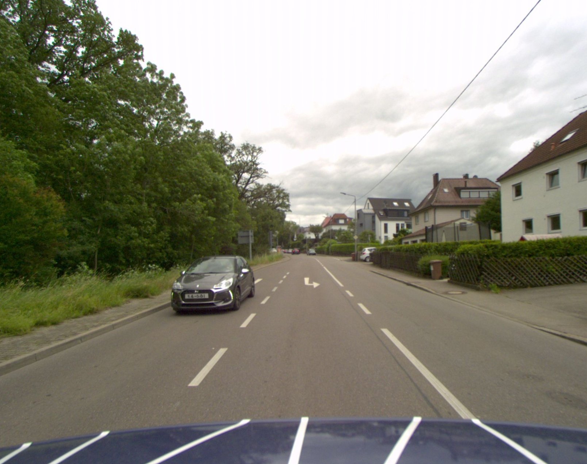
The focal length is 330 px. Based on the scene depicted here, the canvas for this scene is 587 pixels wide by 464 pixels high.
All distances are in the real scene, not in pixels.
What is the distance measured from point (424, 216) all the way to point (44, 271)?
4195cm

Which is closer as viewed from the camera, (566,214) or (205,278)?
(205,278)

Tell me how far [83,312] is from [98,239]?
1129cm

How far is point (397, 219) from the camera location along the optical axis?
76.6 m

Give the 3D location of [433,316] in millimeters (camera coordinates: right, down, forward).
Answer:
(3483, 2106, 8040)

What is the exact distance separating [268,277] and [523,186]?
19.7m

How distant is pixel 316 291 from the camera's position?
1260 centimetres

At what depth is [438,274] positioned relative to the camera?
15020 millimetres

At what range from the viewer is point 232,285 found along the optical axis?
28.2ft

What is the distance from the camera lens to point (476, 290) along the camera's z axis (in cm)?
1128

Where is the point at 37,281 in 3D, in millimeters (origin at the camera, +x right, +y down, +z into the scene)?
(-9644, 1888, 12809)

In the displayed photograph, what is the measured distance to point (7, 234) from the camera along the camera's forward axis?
42.1 feet

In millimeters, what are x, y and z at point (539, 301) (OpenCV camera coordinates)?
(7006, 1993, 9115)

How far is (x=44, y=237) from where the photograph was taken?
12.5 metres

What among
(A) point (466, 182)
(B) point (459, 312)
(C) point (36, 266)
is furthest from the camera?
(A) point (466, 182)

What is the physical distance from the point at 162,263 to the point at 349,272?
553 inches

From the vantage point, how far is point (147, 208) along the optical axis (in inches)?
890

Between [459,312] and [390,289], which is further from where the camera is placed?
[390,289]

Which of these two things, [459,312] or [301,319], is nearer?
[301,319]

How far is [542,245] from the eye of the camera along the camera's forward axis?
1122 cm

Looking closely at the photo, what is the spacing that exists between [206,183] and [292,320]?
18259mm

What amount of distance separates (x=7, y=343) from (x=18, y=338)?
23 centimetres

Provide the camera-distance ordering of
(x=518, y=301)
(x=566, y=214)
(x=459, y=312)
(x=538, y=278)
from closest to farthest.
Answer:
(x=459, y=312) → (x=518, y=301) → (x=538, y=278) → (x=566, y=214)
